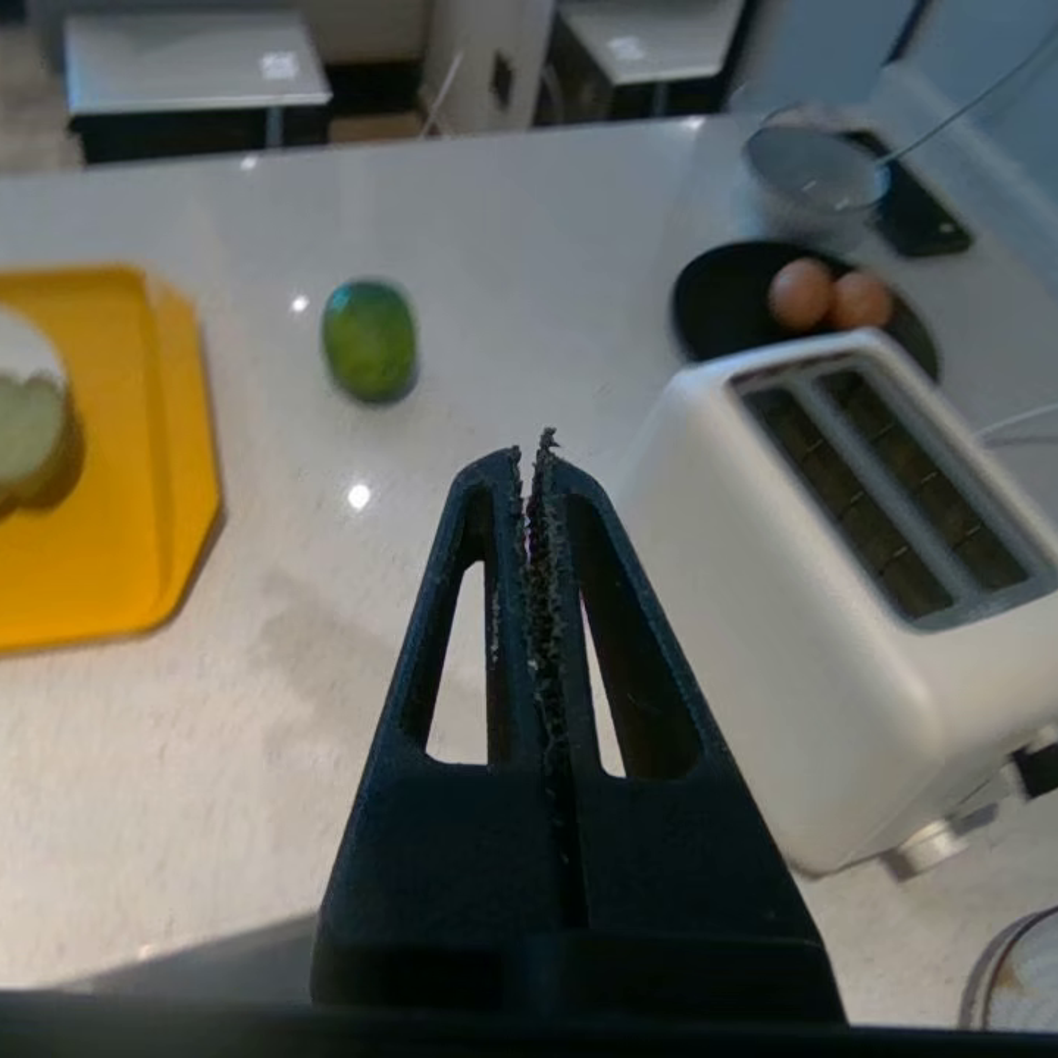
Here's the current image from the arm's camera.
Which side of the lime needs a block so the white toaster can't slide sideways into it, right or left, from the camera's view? right
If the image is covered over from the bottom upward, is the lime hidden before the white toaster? no
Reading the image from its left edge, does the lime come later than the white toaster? no
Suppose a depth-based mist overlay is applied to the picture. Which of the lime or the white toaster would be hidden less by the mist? the white toaster
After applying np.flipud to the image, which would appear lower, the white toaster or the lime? the lime
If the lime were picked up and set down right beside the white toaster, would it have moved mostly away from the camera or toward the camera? toward the camera
